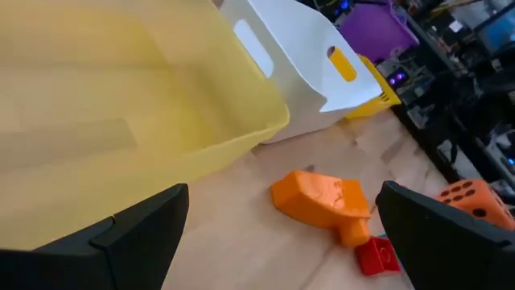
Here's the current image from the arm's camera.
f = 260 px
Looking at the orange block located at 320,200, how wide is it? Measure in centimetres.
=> 4.9 cm
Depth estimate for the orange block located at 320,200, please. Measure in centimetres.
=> 21.1 cm
